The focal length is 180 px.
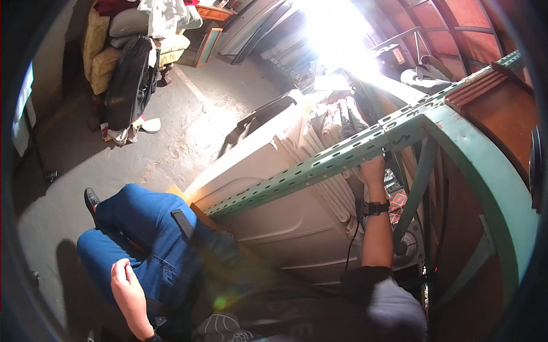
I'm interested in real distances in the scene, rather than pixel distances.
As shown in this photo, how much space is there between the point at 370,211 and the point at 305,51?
13.830 ft

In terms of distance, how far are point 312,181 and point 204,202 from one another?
1.576 ft

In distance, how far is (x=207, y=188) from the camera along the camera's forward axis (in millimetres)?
624

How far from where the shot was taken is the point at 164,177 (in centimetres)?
109.4

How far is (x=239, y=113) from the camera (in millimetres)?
2188

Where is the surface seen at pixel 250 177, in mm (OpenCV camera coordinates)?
(-82, 28, 531)

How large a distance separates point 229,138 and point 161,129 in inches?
30.41

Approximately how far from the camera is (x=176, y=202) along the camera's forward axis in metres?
0.445

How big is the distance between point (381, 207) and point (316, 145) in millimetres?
260

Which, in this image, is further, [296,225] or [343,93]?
[343,93]

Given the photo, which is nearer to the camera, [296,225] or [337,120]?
[337,120]

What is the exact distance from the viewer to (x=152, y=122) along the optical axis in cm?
116.9

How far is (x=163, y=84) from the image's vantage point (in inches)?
54.95

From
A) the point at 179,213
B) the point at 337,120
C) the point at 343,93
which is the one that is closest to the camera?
the point at 179,213

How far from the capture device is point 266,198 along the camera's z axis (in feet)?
1.556

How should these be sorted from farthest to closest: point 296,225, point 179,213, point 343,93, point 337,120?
point 343,93 > point 296,225 > point 337,120 > point 179,213

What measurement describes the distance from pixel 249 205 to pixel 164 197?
0.863 ft

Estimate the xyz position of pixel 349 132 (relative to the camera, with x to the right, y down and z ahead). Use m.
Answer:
(0.200, -0.100, 0.452)

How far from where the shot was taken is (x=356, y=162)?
34.2 cm

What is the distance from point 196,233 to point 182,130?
129.9 cm

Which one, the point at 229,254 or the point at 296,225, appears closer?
the point at 229,254

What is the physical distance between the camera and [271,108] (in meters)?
1.709

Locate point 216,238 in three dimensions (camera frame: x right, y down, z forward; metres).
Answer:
(-0.166, 0.193, 0.432)
